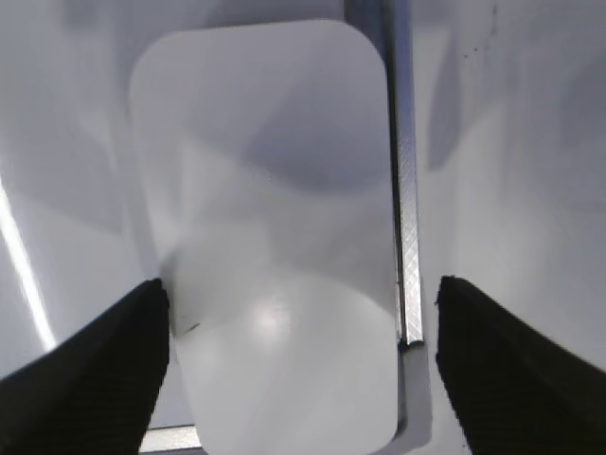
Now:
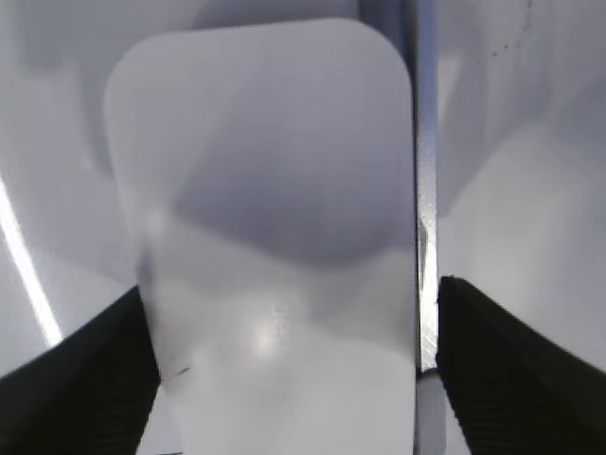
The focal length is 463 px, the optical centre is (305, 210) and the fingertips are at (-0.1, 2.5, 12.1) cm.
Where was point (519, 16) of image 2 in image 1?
[486, 23]
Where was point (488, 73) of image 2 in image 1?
[460, 72]
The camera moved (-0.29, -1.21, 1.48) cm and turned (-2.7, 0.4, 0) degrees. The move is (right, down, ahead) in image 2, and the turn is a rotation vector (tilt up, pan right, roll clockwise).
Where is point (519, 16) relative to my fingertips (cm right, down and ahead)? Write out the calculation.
Same point in image 1: (486, 23)
Lens distortion: small
With the camera's turn undone = (486, 23) rotated by (2.7, -0.4, 0) degrees = (486, -2)
Disparity in x = 486 - 519 = -33 px
Pixels from centre = 486 - 305 = 181 px
Depth = (focal length · move right - pixels from centre · move ahead) / disparity = (463 · (-0.29) - 181 · 1.48) / (-33) = (-134.27 - 267.88) / (-33) = -402.15 / (-33) = 12.2 cm
Right of the camera = (x - centre x) · depth / focal length = (519 - 305) · 12.2 / 463 = 5.6 cm
Down from the camera = (y - centre y) · depth / focal length = (16 - 210) · 12.2 / 463 = -5.1 cm
Offset = (right, down, depth) - fingertips = (5.6, -5.1, 12.2) - (-0.1, 2.5, 12.1) = (5.7, -7.6, 0.1) cm
Would closing now pinch that exact spot? no
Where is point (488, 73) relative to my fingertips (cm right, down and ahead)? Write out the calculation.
Same point in image 1: (460, 72)
Lens distortion: small
With the camera's turn undone = (460, 72) rotated by (2.7, -0.4, 0) degrees = (459, 48)
Disparity in x = 459 - 488 = -29 px
Pixels from centre = 459 - 305 = 154 px
Depth = (focal length · move right - pixels from centre · move ahead) / disparity = (463 · (-0.29) - 154 · 1.48) / (-29) = (-134.27 - 227.92) / (-29) = -362.19 / (-29) = 12.5 cm
Right of the camera = (x - centre x) · depth / focal length = (488 - 305) · 12.5 / 463 = 4.9 cm
Down from the camera = (y - centre y) · depth / focal length = (73 - 210) · 12.5 / 463 = -3.7 cm
Offset = (right, down, depth) - fingertips = (4.9, -3.7, 12.5) - (-0.1, 2.5, 12.1) = (5.0, -6.2, 0.4) cm
Would closing now pinch that exact spot? no
